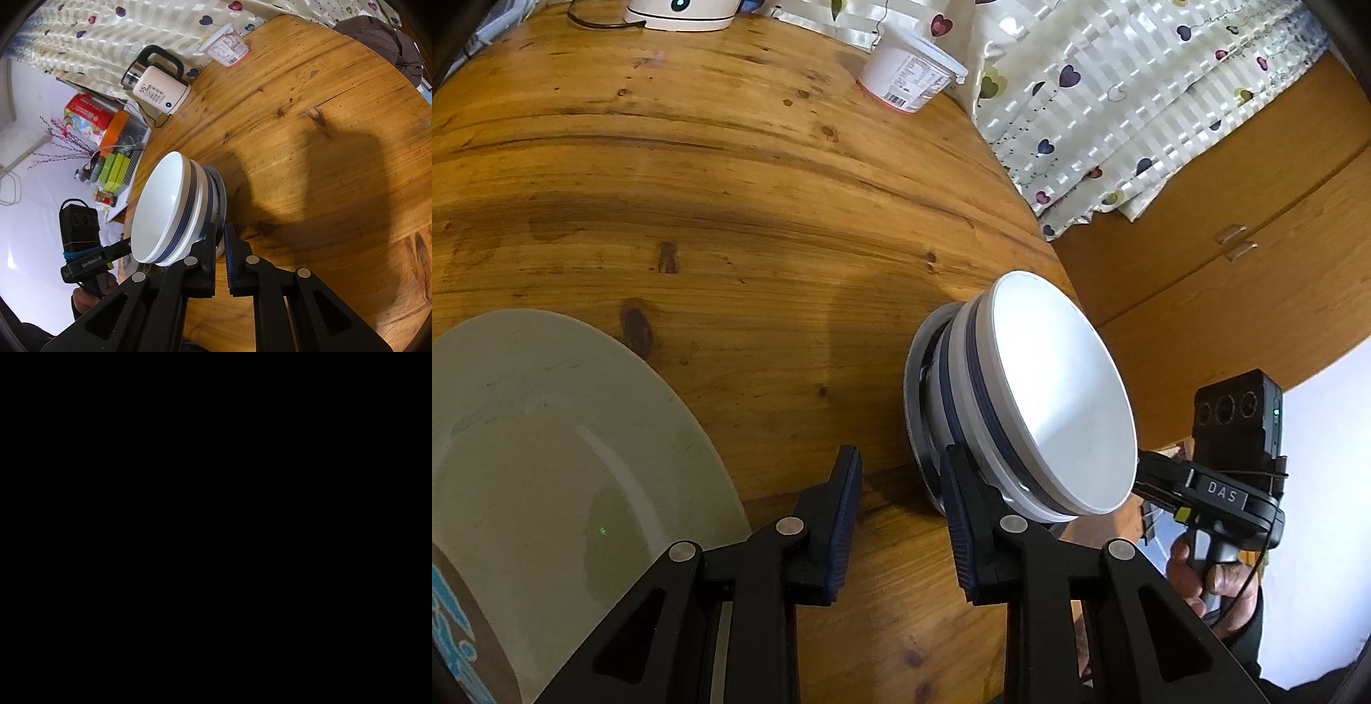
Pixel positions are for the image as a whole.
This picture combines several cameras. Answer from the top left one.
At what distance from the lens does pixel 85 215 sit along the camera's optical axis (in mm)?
209

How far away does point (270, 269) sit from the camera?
6.9 cm

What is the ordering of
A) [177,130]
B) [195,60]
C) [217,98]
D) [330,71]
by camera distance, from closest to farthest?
1. [330,71]
2. [217,98]
3. [177,130]
4. [195,60]

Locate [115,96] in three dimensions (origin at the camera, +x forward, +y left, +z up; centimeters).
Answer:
(56.8, 44.7, 39.1)

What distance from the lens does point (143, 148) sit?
0.769 meters

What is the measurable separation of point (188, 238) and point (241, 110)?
201 mm

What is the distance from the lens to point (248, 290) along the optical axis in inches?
2.56

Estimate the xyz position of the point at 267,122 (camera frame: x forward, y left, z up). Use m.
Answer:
(0.186, -0.062, 0.074)

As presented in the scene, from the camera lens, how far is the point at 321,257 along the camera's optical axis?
94 millimetres

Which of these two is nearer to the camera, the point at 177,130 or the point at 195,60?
the point at 177,130

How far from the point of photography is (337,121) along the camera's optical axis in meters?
0.115

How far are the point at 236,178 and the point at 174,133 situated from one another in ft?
1.016

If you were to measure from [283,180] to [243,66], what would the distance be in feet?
0.974

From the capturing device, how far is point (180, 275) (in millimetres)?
67

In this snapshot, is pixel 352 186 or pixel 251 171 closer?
pixel 352 186

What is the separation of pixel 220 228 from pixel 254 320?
91 mm

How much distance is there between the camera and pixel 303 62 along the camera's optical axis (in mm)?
166
